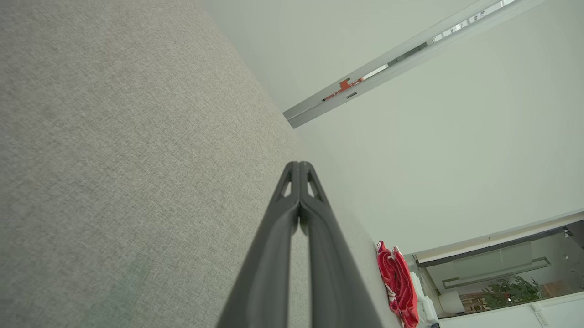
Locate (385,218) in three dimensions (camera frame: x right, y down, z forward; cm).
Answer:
(44.1, 29.6, 104.1)

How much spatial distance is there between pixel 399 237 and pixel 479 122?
0.655 metres

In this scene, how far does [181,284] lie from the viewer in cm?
16.6

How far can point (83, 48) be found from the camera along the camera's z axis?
0.169 metres

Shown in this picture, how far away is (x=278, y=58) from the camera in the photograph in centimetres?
69.4

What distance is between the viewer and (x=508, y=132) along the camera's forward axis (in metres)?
0.729

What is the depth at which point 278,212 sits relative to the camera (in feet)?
0.246

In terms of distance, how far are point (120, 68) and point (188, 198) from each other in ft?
0.422

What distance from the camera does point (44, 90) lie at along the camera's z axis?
0.138 metres

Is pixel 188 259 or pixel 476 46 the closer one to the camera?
pixel 188 259

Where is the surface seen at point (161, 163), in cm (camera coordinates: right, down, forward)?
(-11.0, 0.6, 18.7)

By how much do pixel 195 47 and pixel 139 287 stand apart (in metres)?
0.277

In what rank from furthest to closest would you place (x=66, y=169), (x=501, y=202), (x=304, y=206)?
(x=501, y=202) > (x=66, y=169) > (x=304, y=206)

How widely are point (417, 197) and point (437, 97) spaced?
444mm

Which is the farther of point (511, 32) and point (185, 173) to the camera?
point (511, 32)

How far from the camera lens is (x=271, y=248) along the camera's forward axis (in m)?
0.063

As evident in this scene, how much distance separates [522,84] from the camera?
2.109 ft

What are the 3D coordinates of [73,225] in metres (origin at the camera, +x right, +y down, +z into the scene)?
(-0.132, 0.042, 0.128)

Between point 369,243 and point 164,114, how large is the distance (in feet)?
1.949

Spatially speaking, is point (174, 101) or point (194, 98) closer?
point (174, 101)

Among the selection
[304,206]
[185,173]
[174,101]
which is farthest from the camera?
[174,101]

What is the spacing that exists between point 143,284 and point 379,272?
0.591m

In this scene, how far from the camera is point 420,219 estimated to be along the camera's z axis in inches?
40.07
